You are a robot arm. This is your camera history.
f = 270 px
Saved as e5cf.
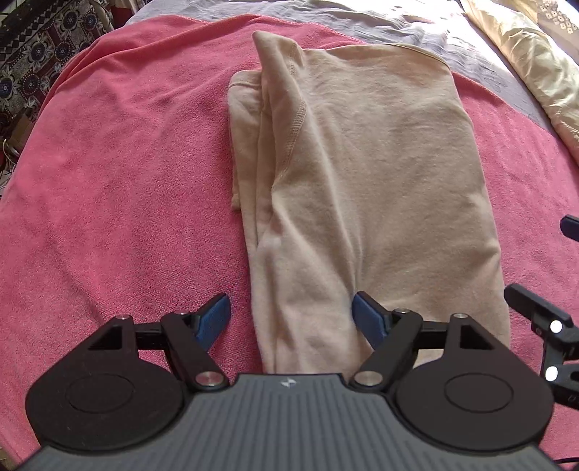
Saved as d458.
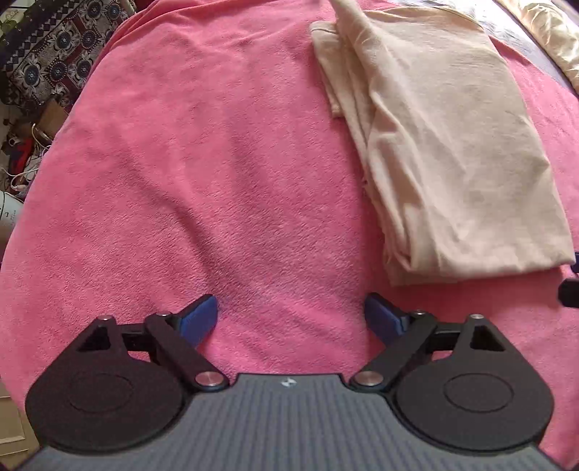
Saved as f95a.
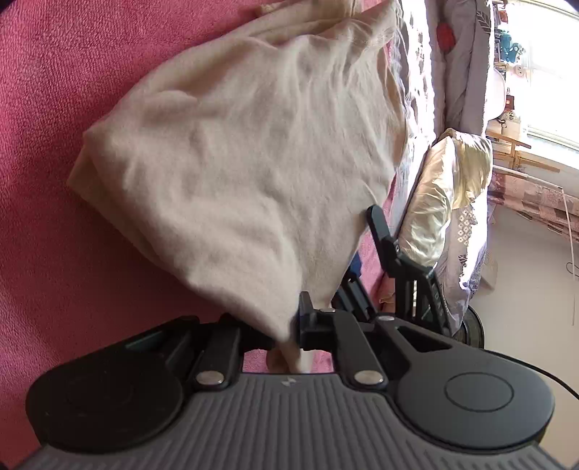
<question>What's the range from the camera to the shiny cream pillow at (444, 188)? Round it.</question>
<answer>around 22 inches</answer>
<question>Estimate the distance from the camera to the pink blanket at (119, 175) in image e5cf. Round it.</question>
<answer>around 7 inches</answer>
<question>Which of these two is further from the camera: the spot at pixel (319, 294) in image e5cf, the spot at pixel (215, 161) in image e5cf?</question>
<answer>the spot at pixel (215, 161) in image e5cf</answer>
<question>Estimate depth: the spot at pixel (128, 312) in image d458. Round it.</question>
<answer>around 7 inches</answer>
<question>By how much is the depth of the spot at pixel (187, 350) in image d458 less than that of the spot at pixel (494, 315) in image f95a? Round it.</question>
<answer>58 inches</answer>
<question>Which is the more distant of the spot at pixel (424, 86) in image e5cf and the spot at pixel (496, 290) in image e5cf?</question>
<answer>the spot at pixel (424, 86) in image e5cf</answer>
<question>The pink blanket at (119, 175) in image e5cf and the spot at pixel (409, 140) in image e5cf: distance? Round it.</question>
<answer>around 9 inches</answer>
